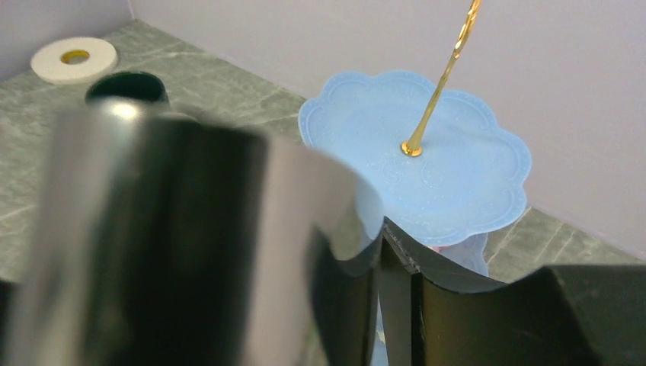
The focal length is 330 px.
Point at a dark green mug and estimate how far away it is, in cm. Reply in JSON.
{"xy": [138, 85], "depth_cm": 43.5}
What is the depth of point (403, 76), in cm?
27.0
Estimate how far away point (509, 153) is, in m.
0.227
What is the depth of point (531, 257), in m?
0.423
